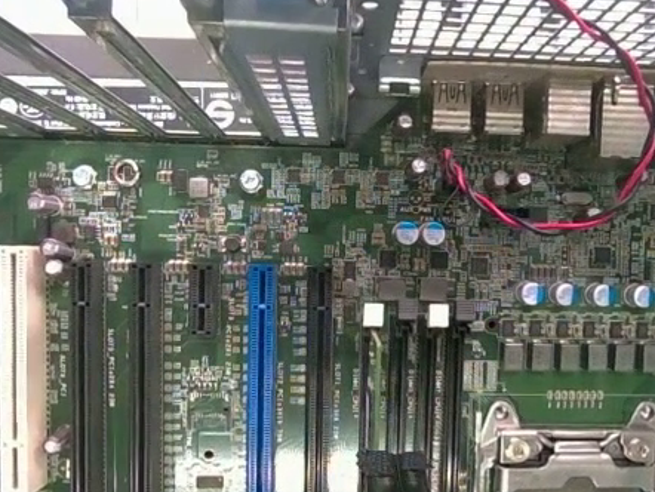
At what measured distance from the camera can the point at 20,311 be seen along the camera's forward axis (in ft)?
0.653

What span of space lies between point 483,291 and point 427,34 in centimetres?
9.4

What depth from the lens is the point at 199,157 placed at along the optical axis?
0.213 metres

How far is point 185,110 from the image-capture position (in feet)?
0.560

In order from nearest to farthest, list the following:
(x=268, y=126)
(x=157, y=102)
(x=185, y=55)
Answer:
1. (x=185, y=55)
2. (x=157, y=102)
3. (x=268, y=126)

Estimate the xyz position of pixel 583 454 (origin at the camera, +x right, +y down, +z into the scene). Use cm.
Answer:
(9.3, 7.6, 20.1)

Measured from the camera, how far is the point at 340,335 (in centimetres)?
21.1

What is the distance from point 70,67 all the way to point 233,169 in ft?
0.267

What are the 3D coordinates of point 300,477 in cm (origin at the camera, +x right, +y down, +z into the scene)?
(-1.0, 8.5, 21.0)

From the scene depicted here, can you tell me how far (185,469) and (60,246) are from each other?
90 mm

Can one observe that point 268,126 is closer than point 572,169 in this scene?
Yes

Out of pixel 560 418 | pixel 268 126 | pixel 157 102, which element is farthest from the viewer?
pixel 560 418

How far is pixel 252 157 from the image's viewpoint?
0.213m

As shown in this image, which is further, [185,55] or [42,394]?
[42,394]

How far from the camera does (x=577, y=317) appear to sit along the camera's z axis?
20.9 centimetres

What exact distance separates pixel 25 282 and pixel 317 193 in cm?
10.2

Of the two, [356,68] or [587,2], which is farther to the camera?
[356,68]

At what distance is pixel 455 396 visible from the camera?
20.8cm

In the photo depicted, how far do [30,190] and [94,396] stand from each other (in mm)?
76

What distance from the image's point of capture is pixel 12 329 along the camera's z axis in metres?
0.199

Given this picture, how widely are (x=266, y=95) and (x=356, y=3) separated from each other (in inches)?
1.21

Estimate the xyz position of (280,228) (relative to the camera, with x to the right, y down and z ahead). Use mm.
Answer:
(-16, -6, 212)

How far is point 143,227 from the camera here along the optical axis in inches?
8.39
